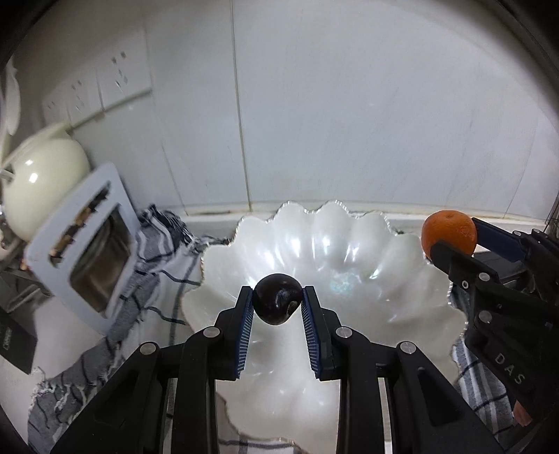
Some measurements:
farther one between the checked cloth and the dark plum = checked cloth
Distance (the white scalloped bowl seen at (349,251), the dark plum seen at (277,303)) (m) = 0.20
